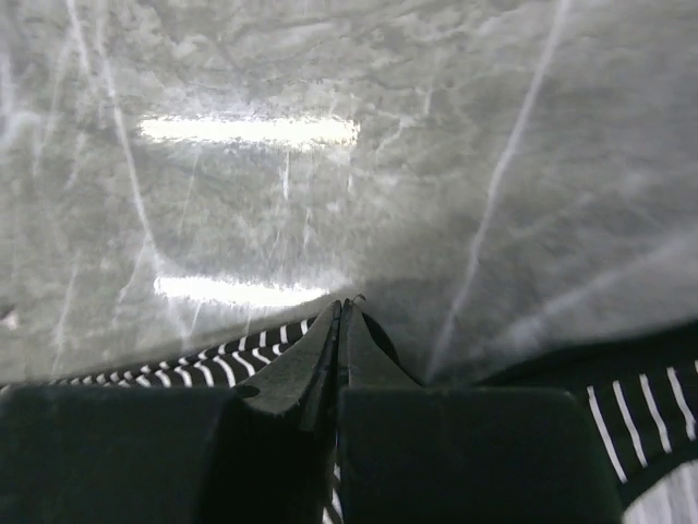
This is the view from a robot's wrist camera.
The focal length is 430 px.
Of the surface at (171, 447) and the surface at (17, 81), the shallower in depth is the surface at (171, 447).
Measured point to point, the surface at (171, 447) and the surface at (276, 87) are 144 mm apart.
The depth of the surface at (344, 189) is 159 mm.
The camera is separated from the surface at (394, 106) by 148 mm.
